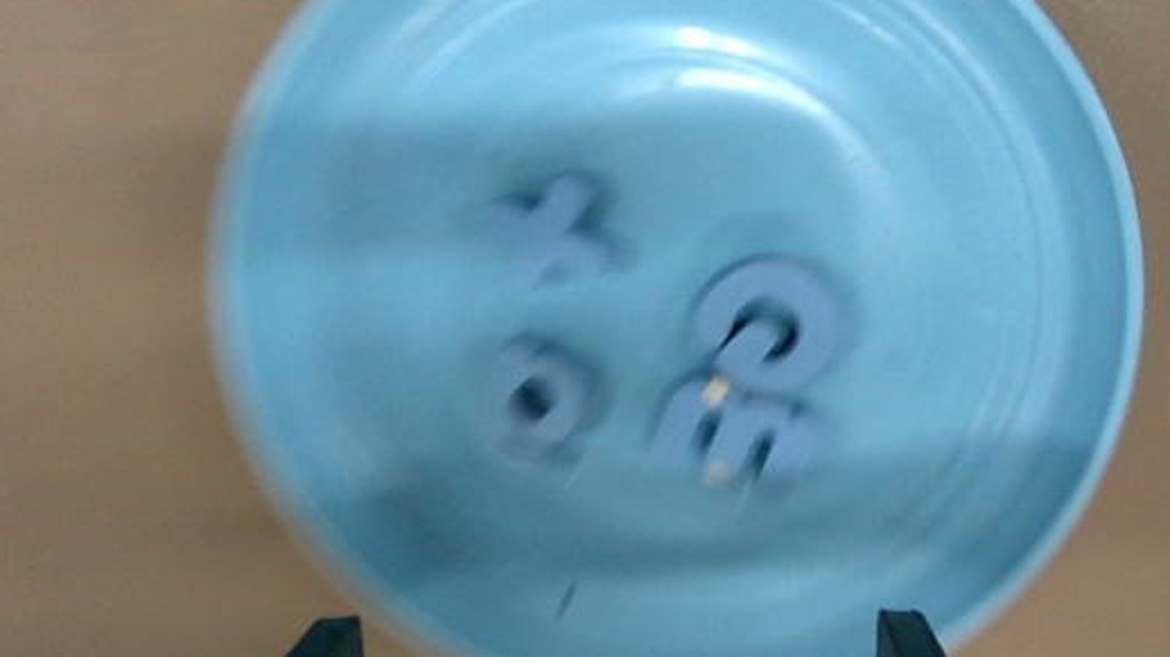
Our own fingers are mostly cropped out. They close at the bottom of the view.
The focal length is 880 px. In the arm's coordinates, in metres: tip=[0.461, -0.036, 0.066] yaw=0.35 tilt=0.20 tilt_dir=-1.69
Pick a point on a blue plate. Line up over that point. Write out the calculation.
Blue plate: at (676, 265)
Spot straight below the gripper: (653, 483)
Offset right in the picture ≈ 0.007 m
Offset up in the picture ≈ 0.056 m
Picture right, in the arm's axes = (cos(yaw), sin(yaw)) = (cos(0.35), sin(0.35)) = (0.939, 0.343)
Picture up, in the arm's axes = (-sin(yaw), cos(yaw)) = (-0.343, 0.939)
Move = offset right · picture right + offset up · picture up = 0.007 · (0.939, 0.343) + 0.056 · (-0.343, 0.939) = (-0.013, 0.055) m
New position = tip + move = (0.461, -0.036) + (-0.013, 0.055) = (0.448, 0.019) m
Distance to move = √((-0.013)² + 0.055²) = 0.057 m
Lined up to begin with (within 0.02 m)? 0.057 ≥ 0.02, so no
